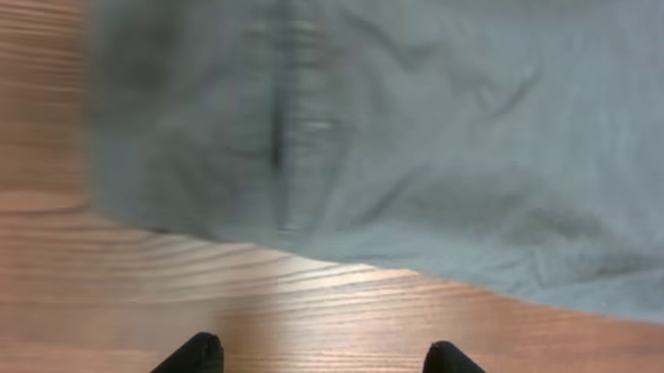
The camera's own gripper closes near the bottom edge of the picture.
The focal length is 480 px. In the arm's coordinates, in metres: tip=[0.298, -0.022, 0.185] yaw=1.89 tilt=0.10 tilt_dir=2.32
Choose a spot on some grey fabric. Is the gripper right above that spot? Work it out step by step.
Grey fabric: pixel (476, 104)
Going straight down, the gripper lands at: (295, 113)
Offset right in the picture ≈ 0.107 m
Offset up in the picture ≈ 0.004 m
Picture right, in the arm's axes = (cos(yaw), sin(yaw)) = (cos(1.89), sin(1.89)) = (-0.314, 0.949)
Picture up, in the arm's axes = (-sin(yaw), cos(yaw)) = (-0.949, -0.314)
Move = offset right * picture right + offset up * picture up = 0.107 * (-0.314, 0.949) + 0.004 * (-0.949, -0.314) = (-0.037, 0.100) m
New position = tip + move = (0.298, -0.022) + (-0.037, 0.100) = (0.261, 0.078) m
Length of the move = sqrt((-0.037)^2 + 0.100^2) = 0.107 m
Lined up (within 0.02 m)? 0.107 >= 0.02, so no
